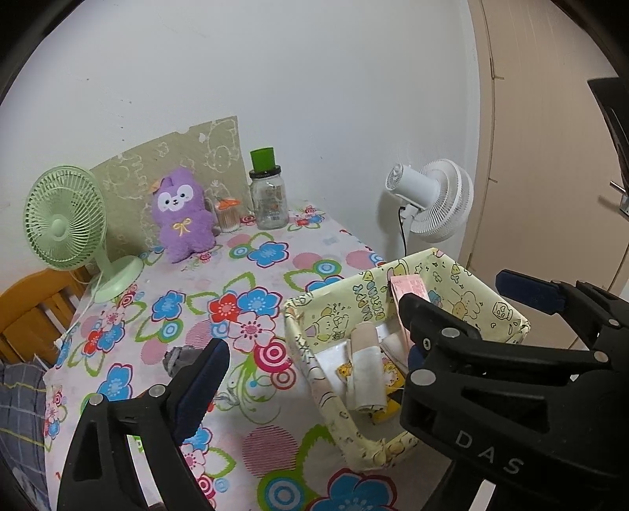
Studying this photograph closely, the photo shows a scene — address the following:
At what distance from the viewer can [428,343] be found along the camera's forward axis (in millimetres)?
86

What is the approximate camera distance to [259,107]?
502 mm

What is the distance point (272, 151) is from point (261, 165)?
0.037 metres

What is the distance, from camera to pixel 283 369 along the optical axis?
0.268m

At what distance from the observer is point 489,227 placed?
0.957 metres

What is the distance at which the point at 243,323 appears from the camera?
0.330 m

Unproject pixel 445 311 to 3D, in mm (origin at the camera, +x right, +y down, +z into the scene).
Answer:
(54, 16, 91)

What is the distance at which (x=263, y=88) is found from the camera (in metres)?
0.475

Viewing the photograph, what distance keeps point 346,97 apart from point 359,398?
73.8 cm

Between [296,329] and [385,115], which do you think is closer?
[296,329]

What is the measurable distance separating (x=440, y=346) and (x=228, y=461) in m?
0.235

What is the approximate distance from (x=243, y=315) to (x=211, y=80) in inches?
22.10

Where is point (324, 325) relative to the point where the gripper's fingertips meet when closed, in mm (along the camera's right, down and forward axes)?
(8, 17, 114)

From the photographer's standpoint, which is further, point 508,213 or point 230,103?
point 508,213

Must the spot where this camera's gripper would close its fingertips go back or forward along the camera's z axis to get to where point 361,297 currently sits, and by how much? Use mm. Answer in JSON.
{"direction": "forward", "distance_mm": 114}

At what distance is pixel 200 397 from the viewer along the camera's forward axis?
0.262 ft

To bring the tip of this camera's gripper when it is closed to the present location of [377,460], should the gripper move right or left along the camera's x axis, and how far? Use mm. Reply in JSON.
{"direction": "right", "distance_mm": 34}

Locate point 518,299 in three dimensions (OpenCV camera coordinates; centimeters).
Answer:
(13.4, 1.6, 12.0)

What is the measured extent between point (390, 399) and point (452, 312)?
0.429 feet

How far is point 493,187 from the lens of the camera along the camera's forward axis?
0.849 metres

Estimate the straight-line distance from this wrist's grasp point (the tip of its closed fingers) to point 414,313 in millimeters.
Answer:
54

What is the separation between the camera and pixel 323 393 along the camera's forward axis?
0.477 feet

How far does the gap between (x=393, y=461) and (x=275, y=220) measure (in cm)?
51.4

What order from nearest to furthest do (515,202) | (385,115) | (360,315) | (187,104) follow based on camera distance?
1. (360,315)
2. (187,104)
3. (385,115)
4. (515,202)

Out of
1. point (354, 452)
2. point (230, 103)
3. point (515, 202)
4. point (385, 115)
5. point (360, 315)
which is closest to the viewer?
point (354, 452)

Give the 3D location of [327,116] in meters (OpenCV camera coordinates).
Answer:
(0.029, -0.454, 0.586)

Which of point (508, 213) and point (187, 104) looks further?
point (508, 213)
